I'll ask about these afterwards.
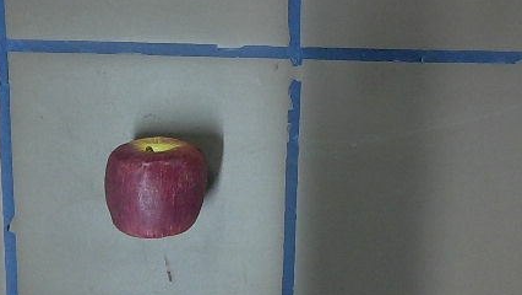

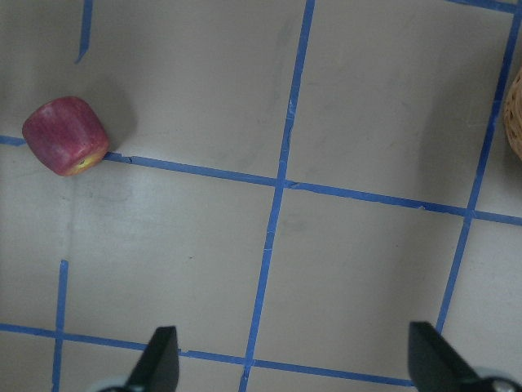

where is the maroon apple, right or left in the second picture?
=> Left.
